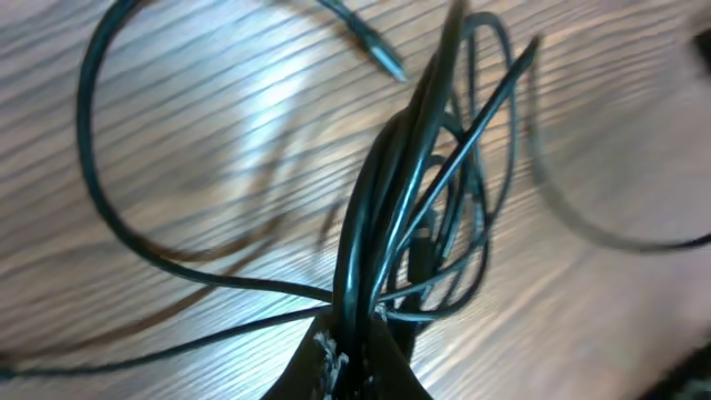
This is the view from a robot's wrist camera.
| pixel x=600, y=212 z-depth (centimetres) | 27.7 |
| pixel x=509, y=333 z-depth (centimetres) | 26.6 |
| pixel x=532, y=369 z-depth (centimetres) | 28.7 |
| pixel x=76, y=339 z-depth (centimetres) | 15.6 |
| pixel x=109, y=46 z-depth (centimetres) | 13.9 |
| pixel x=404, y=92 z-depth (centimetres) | 19.2 |
